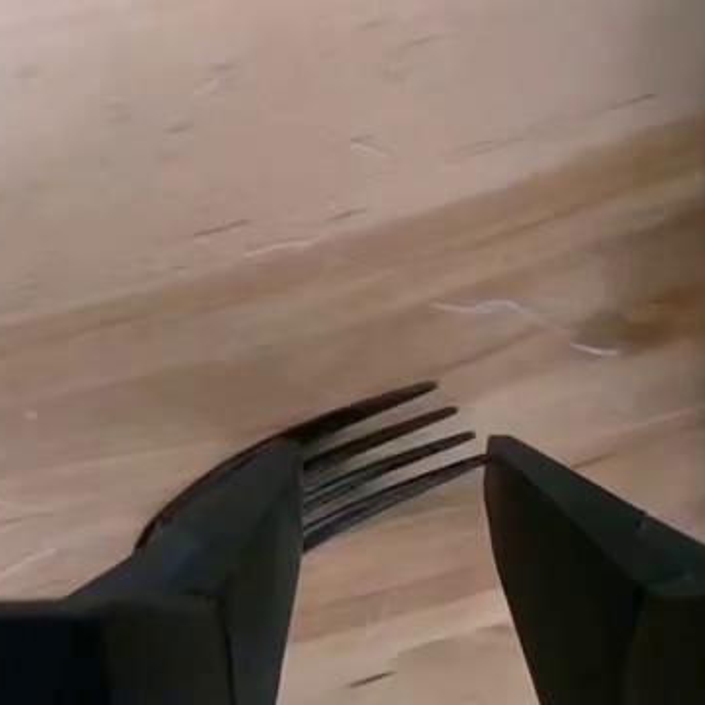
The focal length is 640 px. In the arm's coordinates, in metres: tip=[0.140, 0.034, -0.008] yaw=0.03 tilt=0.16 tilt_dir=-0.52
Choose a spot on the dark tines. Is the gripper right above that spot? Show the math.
Dark tines: pixel (382, 435)
Spot straight below the gripper: (384, 435)
Error right in the picture ≈ 0.000 m
Error up in the picture ≈ 0.000 m
Picture right, in the arm's axes = (cos(yaw), sin(yaw)) = (cos(0.03), sin(0.03)) = (1.000, 0.030)
Picture up, in the arm's axes = (-sin(yaw), cos(yaw)) = (-0.030, 1.000)
Move = error right × picture right + error up × picture up = 0.000 × (1.000, 0.030) + 0.000 × (-0.030, 1.000) = (0.000, 0.000) m
Goal = tip + move = (0.140, 0.034) + (0.000, 0.000) = (0.140, 0.034) m
Distance to move = √(0.000² + 0.000²) = 0.000 m
Lined up (within 0.02 m)? 0.000 < 0.02, so yes
